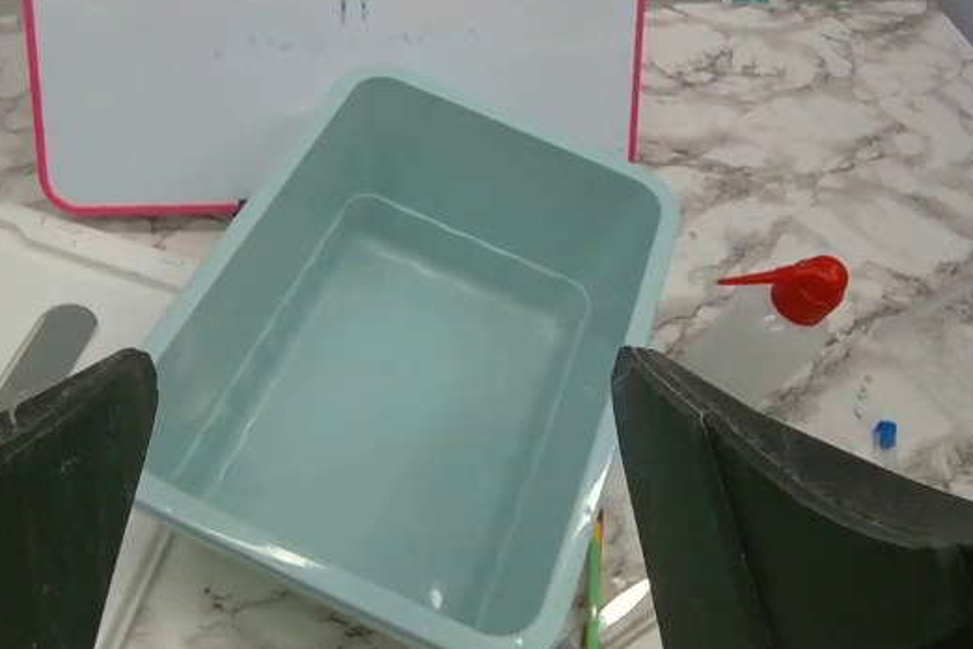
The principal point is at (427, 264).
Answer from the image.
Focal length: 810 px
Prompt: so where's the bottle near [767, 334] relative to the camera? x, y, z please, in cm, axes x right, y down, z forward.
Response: (20.2, 4.1, 47.9)

